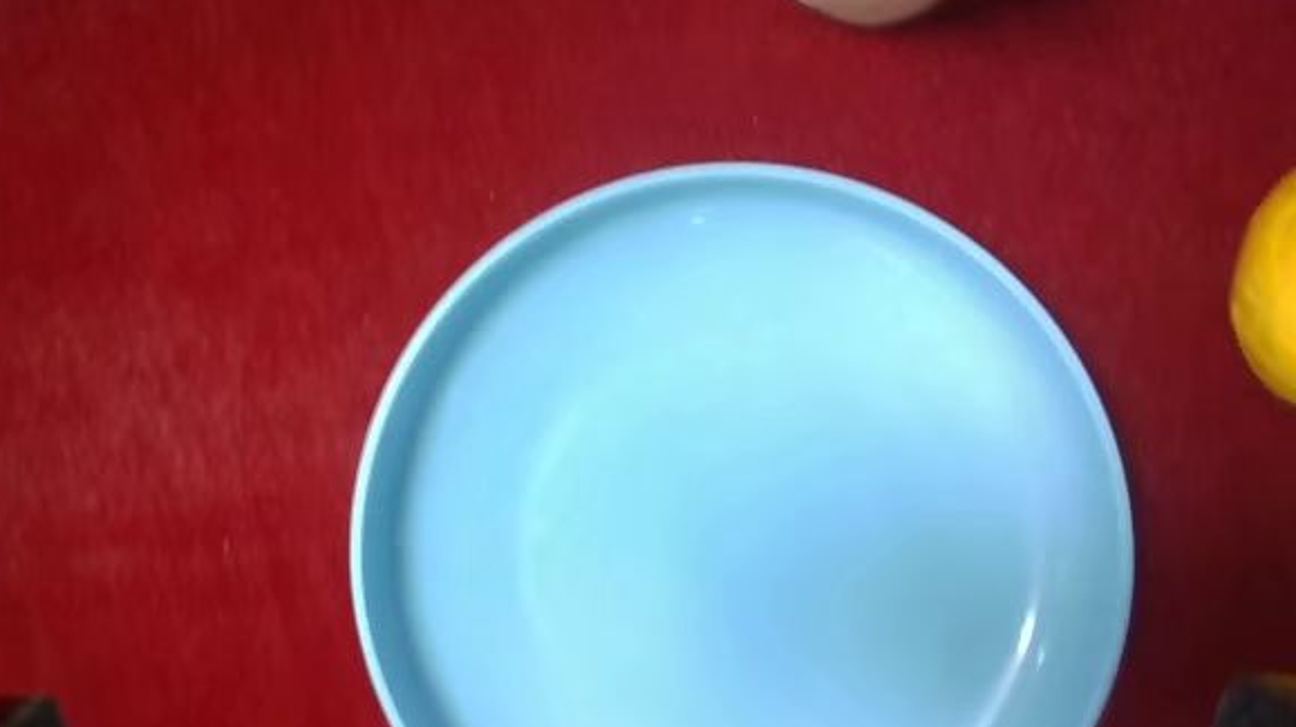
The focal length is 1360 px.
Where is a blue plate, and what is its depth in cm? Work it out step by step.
Pixel: (739, 553)
Edge pixels: (350, 555), (1133, 555)
Size in the image = 1133 - 350 = 783 px
True size ~ 21.1 cm
Distance = focal length * true size / size in the image = 1360 * 21.1 / 783 = 36.6 cm
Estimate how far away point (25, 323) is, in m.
0.398
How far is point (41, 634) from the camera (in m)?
0.404
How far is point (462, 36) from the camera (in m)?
0.392
